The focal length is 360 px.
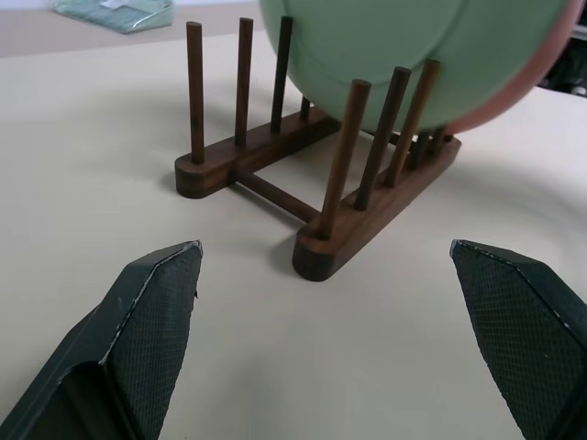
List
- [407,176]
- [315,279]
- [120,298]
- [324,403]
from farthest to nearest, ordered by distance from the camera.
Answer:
[407,176]
[315,279]
[324,403]
[120,298]

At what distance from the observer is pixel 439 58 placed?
0.621ft

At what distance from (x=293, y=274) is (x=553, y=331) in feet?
0.425

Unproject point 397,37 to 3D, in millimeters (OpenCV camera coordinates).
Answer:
(57, -102, 198)

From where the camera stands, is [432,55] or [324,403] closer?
[324,403]

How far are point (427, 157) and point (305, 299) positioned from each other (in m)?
0.166

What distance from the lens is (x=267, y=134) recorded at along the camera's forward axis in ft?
0.885

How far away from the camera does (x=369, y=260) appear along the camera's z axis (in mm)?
200

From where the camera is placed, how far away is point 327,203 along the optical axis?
0.555ft

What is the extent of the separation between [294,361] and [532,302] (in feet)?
0.313

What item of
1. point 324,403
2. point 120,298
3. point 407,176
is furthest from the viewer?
point 407,176

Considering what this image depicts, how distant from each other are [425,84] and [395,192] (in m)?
0.066

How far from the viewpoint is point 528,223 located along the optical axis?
0.834ft

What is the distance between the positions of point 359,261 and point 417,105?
9.1 centimetres

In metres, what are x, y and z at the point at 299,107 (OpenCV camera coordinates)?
(0.005, -0.112, 0.353)

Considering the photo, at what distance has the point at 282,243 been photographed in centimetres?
20.2

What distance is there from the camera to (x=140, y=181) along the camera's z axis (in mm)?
228

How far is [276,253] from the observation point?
0.637 ft

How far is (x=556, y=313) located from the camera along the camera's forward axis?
6.3cm

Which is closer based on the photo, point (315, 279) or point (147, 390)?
point (147, 390)

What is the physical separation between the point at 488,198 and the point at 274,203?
0.168 metres

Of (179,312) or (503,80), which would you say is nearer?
(179,312)

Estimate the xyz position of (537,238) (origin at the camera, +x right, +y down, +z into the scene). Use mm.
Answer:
(162, 11, 240)
